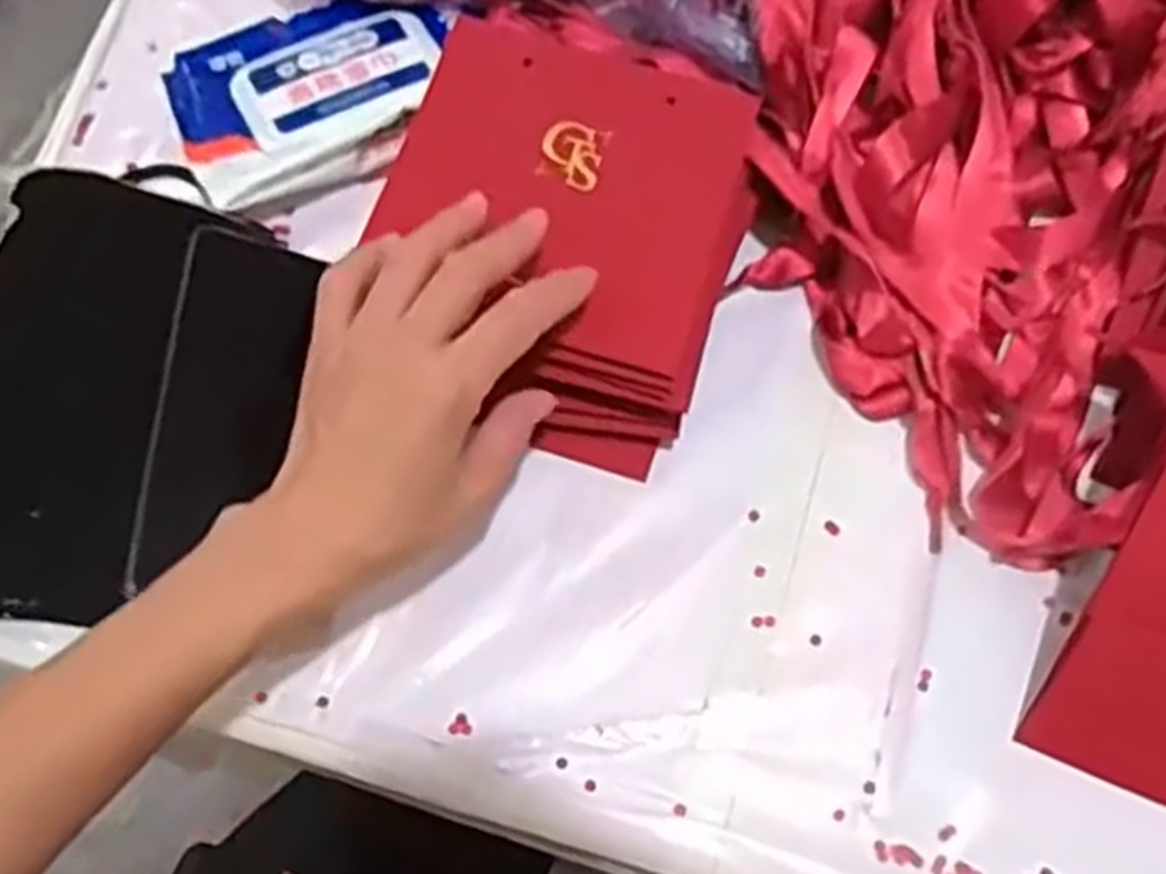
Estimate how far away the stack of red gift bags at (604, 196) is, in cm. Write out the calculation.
Opposite edges: (671, 66), (542, 450)
Real size ≈ 17.6 cm
Size in pixels = √((671 − 542)² + (450 − 66)²) = 405 px
Focal length ≈ 1130 px
Distance = focal length × real size / size in pixels = 1130 × 17.6 / 405 = 49.1 cm
